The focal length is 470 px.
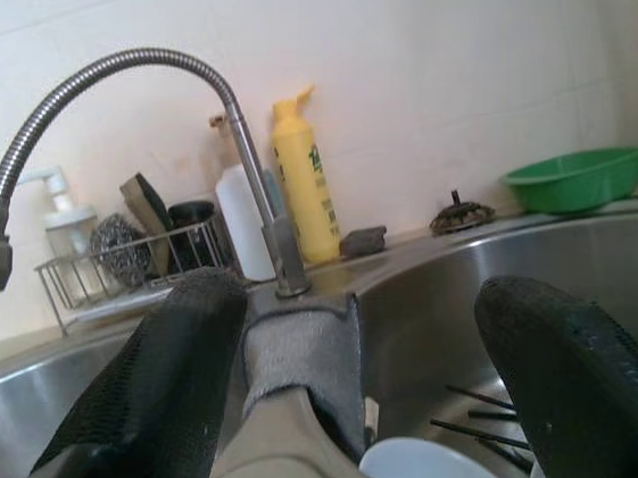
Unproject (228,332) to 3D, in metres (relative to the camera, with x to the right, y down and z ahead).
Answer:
(-0.018, 0.018, 0.090)

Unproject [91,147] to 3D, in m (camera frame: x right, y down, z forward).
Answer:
(-0.264, -0.107, 0.547)

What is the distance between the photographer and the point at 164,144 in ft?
1.800

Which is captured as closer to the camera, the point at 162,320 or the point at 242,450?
the point at 162,320

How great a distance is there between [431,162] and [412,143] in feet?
0.109

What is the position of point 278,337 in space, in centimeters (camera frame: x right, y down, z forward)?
(-3.2, 7.7, 36.4)

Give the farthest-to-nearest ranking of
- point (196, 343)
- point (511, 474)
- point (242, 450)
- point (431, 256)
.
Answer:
1. point (431, 256)
2. point (511, 474)
3. point (242, 450)
4. point (196, 343)

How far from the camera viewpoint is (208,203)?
542 millimetres

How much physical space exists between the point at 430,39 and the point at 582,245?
0.918ft

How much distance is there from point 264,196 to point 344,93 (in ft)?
0.571

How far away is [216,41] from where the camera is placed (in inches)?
20.73

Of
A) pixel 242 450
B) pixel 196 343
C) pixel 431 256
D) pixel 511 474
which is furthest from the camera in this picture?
pixel 431 256

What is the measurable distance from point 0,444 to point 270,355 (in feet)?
1.021

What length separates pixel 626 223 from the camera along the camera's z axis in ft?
1.372

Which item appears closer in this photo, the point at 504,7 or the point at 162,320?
the point at 162,320

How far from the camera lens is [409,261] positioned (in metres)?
0.477

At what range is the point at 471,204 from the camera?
527 mm

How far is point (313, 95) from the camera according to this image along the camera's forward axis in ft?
1.761

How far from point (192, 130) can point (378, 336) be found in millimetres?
320

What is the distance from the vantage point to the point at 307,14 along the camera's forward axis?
20.44 inches

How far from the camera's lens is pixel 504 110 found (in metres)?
0.538

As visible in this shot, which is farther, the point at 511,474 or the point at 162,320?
the point at 511,474

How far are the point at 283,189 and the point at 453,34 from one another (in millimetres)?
261
